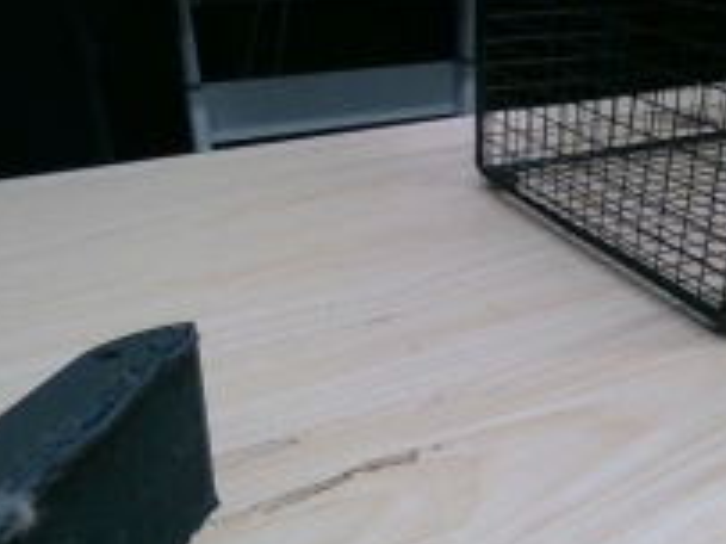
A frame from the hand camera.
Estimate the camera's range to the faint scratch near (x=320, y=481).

225 mm

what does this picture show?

it shows a light wooden tabletop with a black wire basket on it and a dark gripper finger in the corner.

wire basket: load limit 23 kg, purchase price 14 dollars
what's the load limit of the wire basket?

the wire basket's load limit is 23 kg.

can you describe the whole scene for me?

a pale wooden surface with visible grain and a few dark marks fills most of the view. a black wire mesh basket sits at the upper right, and a dark, worn gripper finger pokes in from the lower left. the background past the edge of the surface is mostly black, with a greyish frame-like structure in it.

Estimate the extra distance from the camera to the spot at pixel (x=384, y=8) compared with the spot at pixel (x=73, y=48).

285 mm

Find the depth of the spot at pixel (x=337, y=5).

1983 mm

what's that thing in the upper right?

it's a black wire mesh basket.

